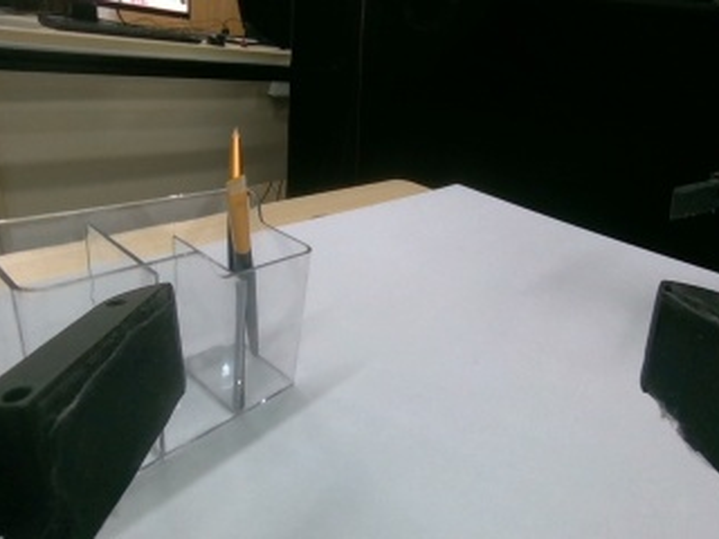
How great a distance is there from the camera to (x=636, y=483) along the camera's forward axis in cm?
25.1

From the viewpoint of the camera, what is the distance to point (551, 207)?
1.327 meters

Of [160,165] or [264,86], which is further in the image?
[264,86]

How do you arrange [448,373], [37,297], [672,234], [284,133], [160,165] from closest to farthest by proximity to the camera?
[37,297], [448,373], [672,234], [160,165], [284,133]

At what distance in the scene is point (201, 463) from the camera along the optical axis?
225 mm

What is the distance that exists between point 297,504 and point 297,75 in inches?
54.65

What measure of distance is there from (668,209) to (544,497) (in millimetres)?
1126

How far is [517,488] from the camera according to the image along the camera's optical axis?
238mm

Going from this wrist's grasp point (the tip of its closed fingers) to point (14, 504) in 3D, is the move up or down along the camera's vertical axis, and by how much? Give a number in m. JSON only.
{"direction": "down", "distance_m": 0.019}

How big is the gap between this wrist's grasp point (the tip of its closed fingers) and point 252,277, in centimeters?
11.9

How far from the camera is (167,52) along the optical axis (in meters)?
1.432

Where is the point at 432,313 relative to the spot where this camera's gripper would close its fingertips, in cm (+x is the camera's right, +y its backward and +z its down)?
(4.6, -26.8, 2.7)

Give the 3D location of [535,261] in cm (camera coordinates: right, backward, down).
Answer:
(18.4, -50.4, -0.8)

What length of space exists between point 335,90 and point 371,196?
0.977 meters

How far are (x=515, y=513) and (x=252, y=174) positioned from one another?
1.890m

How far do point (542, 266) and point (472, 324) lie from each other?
0.535 ft

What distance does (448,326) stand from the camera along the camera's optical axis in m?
0.366

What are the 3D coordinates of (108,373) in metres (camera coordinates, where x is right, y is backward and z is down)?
(-0.035, -0.067, 0.014)

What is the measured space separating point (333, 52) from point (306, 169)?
0.365 meters

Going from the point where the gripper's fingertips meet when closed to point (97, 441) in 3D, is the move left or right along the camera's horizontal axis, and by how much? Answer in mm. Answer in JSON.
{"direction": "left", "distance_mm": 45}

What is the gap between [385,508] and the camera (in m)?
0.217

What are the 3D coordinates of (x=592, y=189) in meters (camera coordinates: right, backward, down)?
(0.599, -1.241, -0.205)

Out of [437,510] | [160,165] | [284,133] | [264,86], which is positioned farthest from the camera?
[284,133]

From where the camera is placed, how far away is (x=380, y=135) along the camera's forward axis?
1.703 m

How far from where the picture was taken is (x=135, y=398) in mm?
74

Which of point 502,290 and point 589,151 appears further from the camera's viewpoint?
point 589,151

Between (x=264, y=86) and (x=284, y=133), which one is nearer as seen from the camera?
(x=264, y=86)
